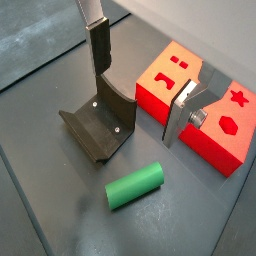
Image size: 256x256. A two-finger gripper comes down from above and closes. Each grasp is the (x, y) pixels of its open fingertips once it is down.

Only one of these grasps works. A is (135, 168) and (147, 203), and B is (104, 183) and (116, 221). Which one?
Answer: A

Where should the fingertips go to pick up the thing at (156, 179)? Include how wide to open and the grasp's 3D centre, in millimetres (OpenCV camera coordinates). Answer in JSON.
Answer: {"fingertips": [[129, 171], [140, 206]], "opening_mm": 52, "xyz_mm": [17, 81, 279]}

